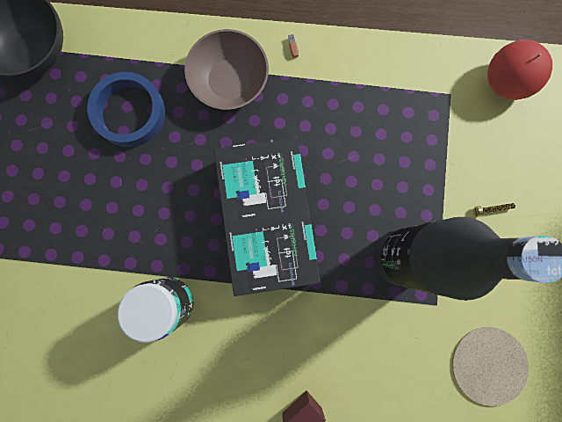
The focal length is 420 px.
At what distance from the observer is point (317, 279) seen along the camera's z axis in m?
0.498

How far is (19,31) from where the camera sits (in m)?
0.585

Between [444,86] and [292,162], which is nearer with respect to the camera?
[292,162]

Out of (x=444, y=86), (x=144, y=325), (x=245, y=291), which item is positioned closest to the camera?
(x=144, y=325)

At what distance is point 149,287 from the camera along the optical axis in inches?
17.97

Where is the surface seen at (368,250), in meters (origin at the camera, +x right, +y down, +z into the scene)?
(0.119, 0.053, 0.564)

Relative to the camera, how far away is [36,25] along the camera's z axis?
58.6cm

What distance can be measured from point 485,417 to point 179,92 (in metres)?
0.599

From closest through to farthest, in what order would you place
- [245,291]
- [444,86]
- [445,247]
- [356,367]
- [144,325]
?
[445,247] → [144,325] → [245,291] → [356,367] → [444,86]

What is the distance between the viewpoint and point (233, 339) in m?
0.550

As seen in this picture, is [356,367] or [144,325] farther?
[356,367]

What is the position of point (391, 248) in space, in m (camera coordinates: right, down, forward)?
(0.128, 0.043, 0.484)

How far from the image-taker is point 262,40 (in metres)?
0.595

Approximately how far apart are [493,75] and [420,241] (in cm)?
30.4

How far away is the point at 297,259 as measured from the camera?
50.1 centimetres

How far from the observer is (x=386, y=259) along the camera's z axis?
0.498 metres

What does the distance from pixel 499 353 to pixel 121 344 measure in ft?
1.634

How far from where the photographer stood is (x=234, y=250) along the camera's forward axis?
0.501 m

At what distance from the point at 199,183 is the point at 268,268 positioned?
161mm

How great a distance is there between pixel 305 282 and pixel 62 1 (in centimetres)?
128.2

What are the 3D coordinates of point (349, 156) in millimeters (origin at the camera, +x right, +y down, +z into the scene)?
(96, -76, 578)

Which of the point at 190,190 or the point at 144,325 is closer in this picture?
the point at 144,325

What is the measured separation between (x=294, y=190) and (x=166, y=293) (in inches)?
7.51
